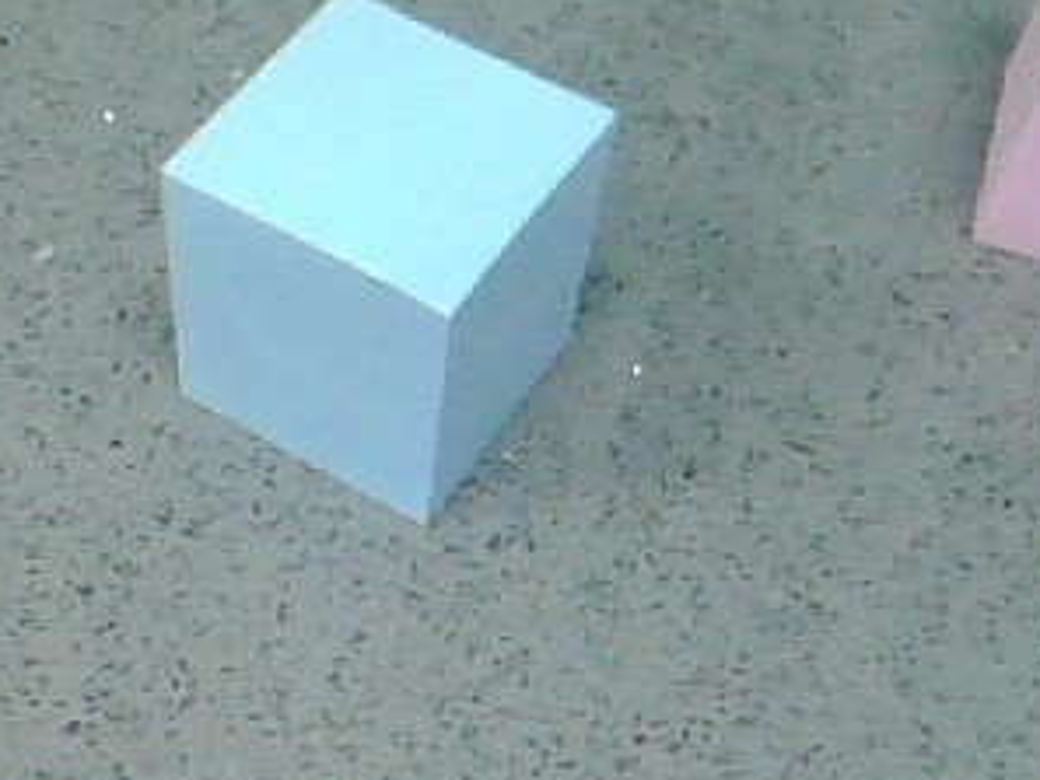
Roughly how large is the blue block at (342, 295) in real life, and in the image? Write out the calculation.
Real size ~ 8.2 cm
Endpoints: (267, 435), (475, 50)
Size in pixels = sqrt((475 - 267)**2 + (435 - 50)**2) = 438 px
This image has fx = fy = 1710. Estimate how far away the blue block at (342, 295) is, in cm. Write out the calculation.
Distance from the camera = focal length * real size / size in pixels = 1710 * 8.2 / 438 = 32.0 cm
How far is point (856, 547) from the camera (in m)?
0.337
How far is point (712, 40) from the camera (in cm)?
41.4
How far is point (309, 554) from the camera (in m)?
0.331
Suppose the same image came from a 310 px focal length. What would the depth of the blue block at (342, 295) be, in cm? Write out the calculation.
Distance from the camera = focal length * real size / size in pixels = 310 * 8.2 / 438 = 5.8 cm
